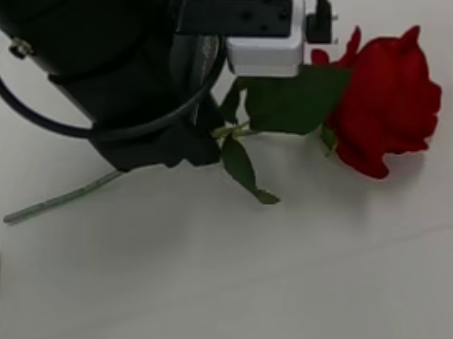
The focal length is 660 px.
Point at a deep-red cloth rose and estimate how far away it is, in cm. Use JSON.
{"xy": [390, 95], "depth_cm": 37.1}
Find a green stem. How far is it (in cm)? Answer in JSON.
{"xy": [93, 188], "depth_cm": 46.2}
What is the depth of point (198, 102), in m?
0.355
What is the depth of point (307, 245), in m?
0.398
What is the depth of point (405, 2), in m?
0.475
